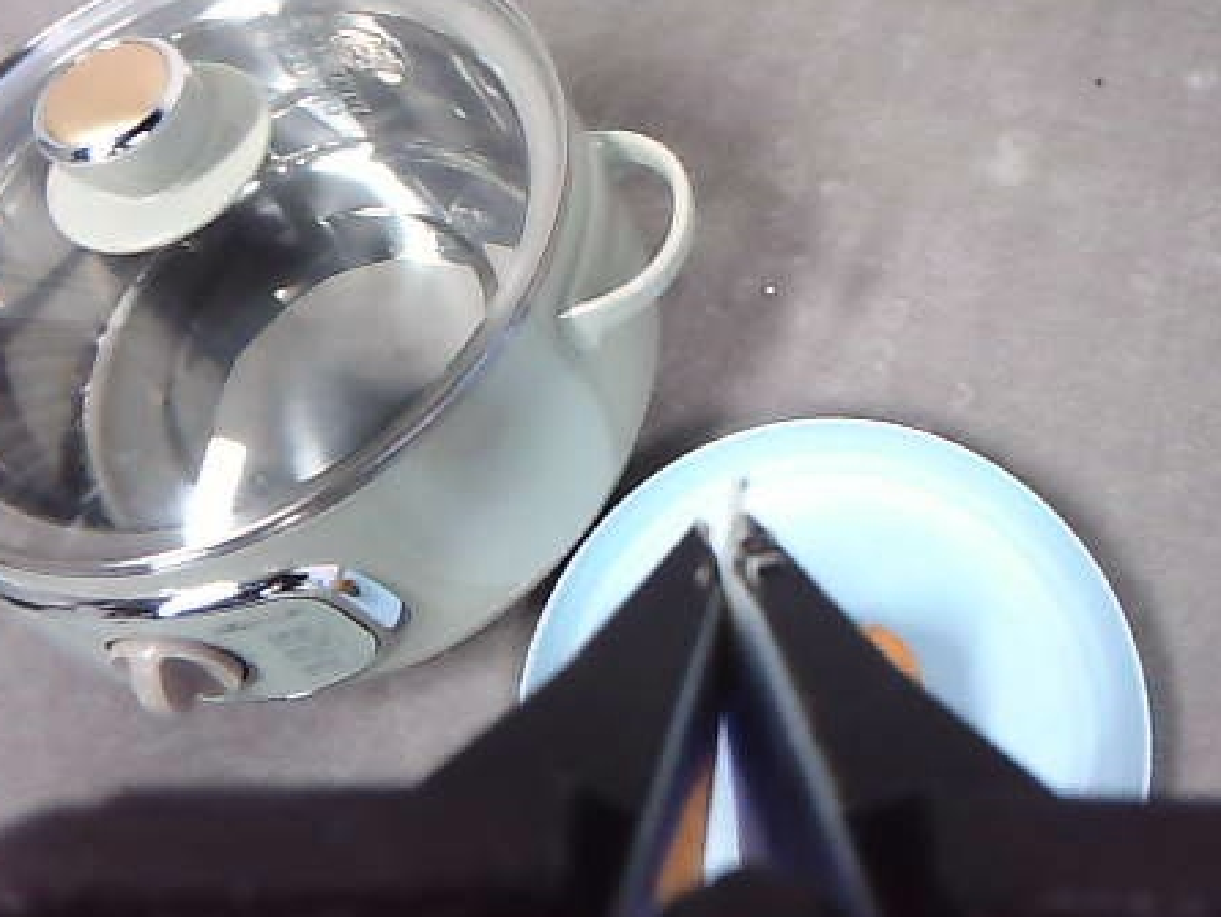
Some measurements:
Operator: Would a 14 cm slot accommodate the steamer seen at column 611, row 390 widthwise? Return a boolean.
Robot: False
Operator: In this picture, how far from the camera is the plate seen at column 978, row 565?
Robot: ~42 cm
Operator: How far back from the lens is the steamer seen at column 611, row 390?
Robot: ~41 cm
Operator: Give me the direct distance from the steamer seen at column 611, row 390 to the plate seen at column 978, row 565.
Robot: ~14 cm
